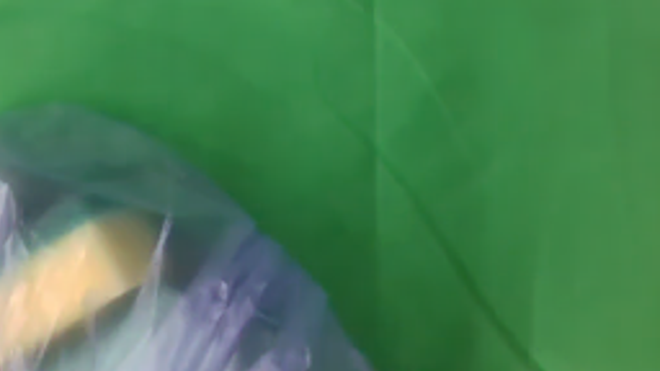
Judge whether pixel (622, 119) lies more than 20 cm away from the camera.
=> Yes
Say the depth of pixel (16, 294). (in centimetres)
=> Roughly 33.7 cm.
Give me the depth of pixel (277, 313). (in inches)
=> 13.9 in, roughly.
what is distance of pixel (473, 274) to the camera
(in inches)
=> It's roughly 17.2 in from the lens.
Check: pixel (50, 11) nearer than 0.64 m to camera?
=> Yes
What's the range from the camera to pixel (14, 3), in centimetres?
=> I'd estimate 41.0 cm.
